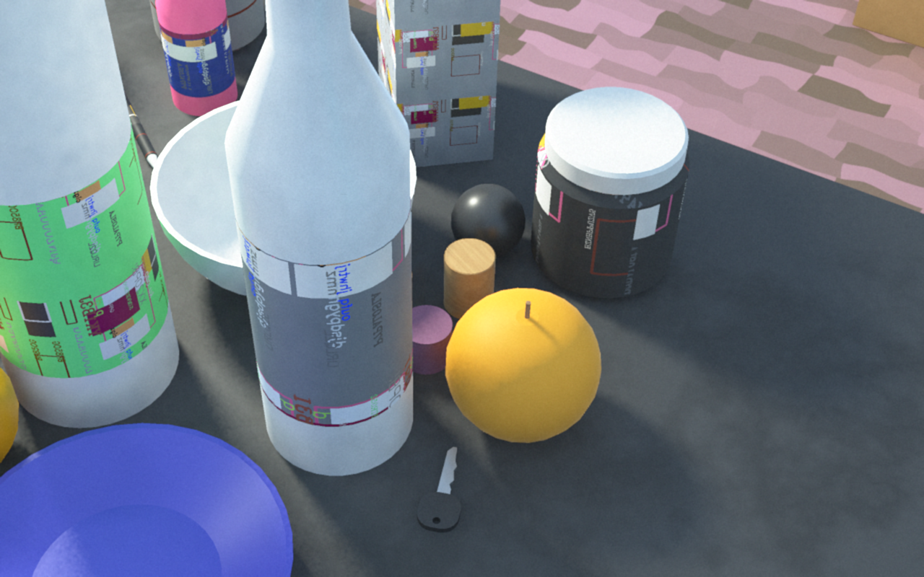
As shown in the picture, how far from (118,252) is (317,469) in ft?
0.48

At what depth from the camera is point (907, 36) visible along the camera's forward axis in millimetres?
2338

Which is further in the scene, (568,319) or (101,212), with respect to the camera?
(568,319)

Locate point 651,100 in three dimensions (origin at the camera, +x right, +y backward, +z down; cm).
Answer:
(10.3, -70.2, -10.2)

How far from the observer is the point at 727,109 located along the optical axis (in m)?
2.21

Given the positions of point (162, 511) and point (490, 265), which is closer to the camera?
point (162, 511)

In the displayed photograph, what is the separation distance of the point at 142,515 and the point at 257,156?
0.686 ft

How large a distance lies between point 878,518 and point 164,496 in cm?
34.8

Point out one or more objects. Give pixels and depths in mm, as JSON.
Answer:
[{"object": "jar", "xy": [609, 192], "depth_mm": 668}, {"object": "cylinder", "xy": [430, 338], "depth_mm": 673}]

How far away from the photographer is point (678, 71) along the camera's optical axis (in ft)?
7.47

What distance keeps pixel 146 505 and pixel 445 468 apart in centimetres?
14.6

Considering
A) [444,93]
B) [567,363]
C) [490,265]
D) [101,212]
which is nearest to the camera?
[101,212]

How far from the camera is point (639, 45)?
7.641 feet

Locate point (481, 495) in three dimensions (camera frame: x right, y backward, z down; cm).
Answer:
(1.0, -63.6, 10.2)

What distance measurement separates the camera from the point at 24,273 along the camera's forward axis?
57.7 centimetres

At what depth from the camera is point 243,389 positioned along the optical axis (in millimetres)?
679

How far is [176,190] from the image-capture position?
0.73 m

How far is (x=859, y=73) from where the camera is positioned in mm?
2283
